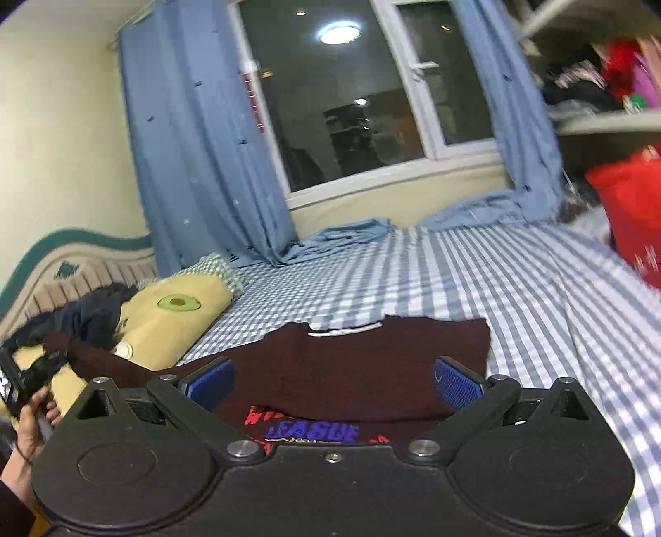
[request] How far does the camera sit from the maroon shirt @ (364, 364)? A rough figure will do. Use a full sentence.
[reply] Looking through the camera, the maroon shirt @ (364, 364) is about 0.6 m away.
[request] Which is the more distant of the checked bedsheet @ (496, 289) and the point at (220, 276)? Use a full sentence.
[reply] Of the checked bedsheet @ (496, 289) and the point at (220, 276), the one farther from the camera is the point at (220, 276).
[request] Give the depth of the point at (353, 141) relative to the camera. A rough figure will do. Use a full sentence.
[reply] In camera coordinates, the point at (353, 141) has a depth of 1.5 m.
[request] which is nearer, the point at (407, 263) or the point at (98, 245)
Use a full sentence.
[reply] Measured from the camera, the closer of the point at (407, 263) and the point at (98, 245) is the point at (407, 263).
